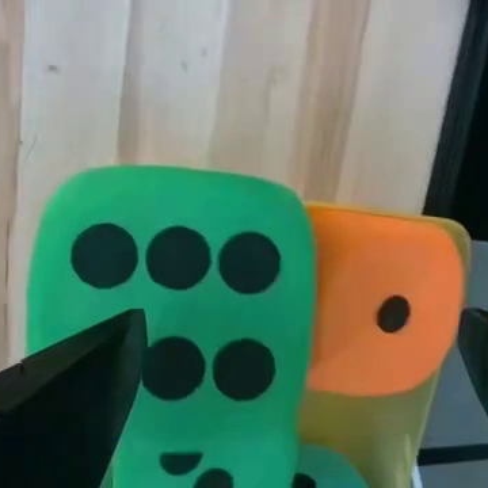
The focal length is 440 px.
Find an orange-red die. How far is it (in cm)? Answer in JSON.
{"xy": [385, 319], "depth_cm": 18.7}
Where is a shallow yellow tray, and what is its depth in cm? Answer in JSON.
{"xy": [382, 423], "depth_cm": 25.7}
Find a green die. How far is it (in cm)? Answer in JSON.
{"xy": [170, 319], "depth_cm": 15.3}
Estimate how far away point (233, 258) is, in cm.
15.3
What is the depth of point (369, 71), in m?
0.248
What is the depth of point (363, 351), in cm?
18.8
